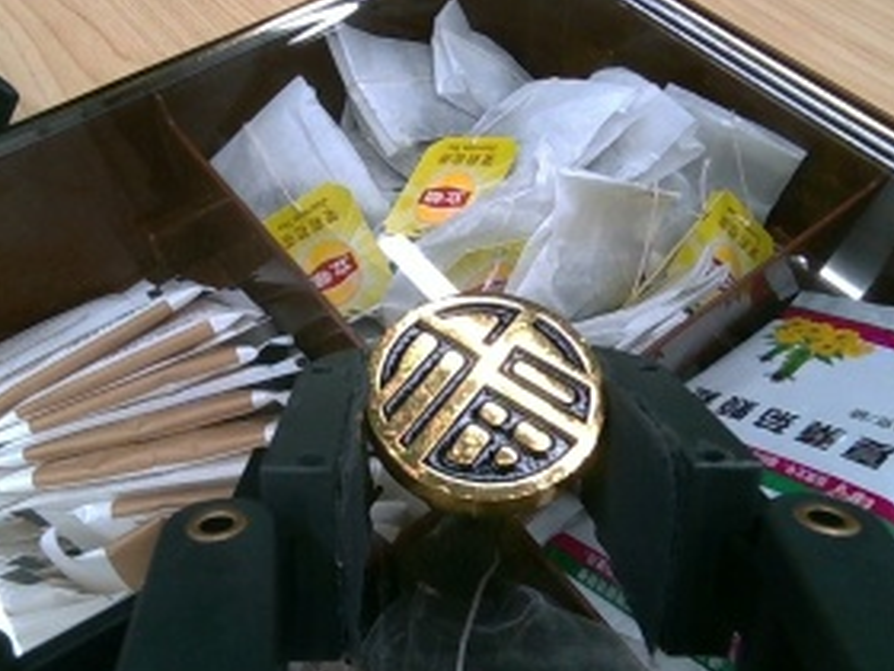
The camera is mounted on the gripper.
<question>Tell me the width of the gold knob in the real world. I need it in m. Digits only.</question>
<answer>0.028</answer>
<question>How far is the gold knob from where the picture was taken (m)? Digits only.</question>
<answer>0.084</answer>
